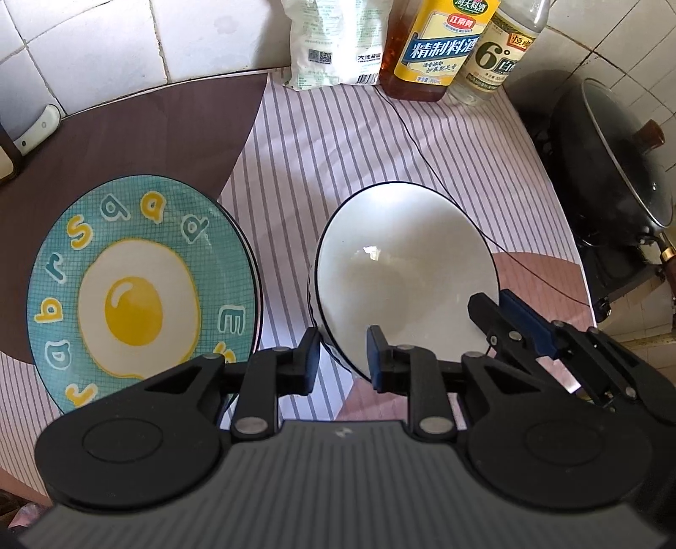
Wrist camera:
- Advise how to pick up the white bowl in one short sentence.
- Grip it gently by the rim and keep it level so it doesn't slip or chip.
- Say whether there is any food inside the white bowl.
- No, it's empty.
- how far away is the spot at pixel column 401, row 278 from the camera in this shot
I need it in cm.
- 20.8 centimetres
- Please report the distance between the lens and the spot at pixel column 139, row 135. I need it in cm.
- 26.3 centimetres
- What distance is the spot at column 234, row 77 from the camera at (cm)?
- 28.6 centimetres
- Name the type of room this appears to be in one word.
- Kitchen
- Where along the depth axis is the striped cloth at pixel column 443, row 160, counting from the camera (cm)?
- 32.5 centimetres
